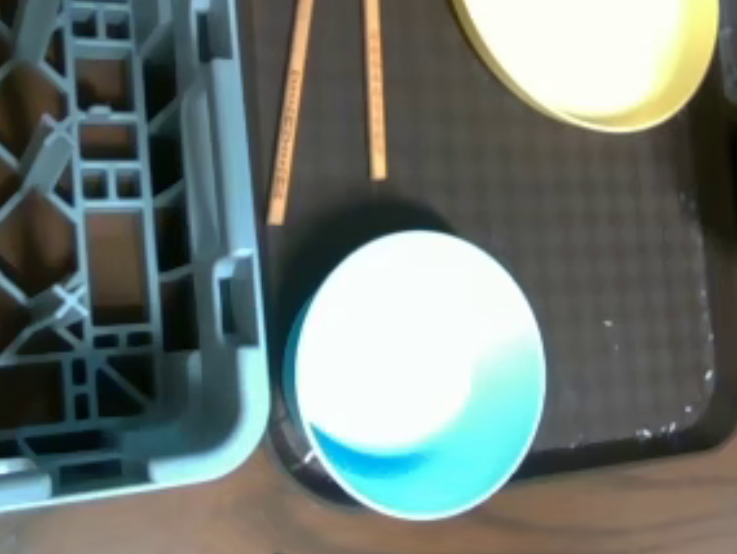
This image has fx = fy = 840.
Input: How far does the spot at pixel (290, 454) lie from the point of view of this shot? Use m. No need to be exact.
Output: 0.37
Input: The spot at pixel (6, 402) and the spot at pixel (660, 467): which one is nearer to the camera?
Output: spot at pixel (6, 402)
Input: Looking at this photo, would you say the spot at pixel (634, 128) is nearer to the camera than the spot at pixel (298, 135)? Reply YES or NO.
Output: NO
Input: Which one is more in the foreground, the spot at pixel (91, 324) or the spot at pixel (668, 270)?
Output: spot at pixel (91, 324)
